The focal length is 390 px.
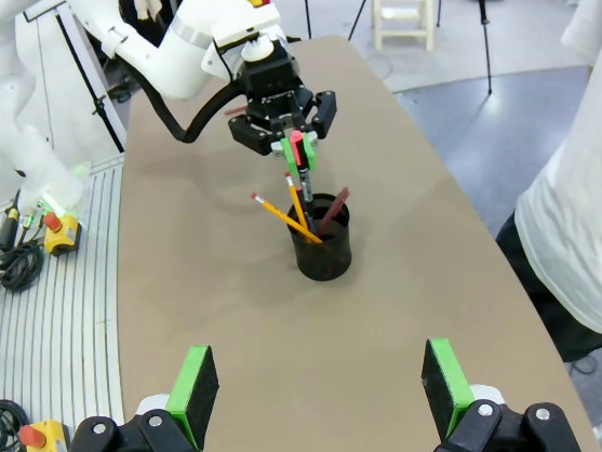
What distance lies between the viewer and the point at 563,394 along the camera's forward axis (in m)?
0.402

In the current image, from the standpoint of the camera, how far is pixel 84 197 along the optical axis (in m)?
0.951

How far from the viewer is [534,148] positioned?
6.329 feet

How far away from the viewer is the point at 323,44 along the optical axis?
985 mm

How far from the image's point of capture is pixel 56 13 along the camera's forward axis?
917mm

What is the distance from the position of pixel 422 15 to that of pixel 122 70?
2.439 meters

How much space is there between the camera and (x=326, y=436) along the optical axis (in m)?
0.431

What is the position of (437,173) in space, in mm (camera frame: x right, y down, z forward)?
(238, -93, 658)

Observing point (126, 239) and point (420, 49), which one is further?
point (420, 49)

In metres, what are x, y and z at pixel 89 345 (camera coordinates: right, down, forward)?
(-0.434, 0.238, 0.695)

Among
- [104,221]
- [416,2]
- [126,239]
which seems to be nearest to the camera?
[126,239]

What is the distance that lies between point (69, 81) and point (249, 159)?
1.351m

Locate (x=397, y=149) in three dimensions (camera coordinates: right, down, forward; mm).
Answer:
(177, -142, 705)

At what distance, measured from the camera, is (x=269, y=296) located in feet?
1.841

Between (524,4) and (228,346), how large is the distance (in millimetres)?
4354

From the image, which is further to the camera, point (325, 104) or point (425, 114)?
point (425, 114)

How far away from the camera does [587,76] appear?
7.636ft

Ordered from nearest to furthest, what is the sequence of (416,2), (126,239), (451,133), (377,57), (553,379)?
1. (553,379)
2. (126,239)
3. (451,133)
4. (377,57)
5. (416,2)

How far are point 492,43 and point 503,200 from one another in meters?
1.691

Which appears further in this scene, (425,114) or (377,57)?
(377,57)

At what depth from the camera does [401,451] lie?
405 millimetres

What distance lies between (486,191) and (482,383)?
1.568 m

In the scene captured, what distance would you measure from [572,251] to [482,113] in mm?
1854
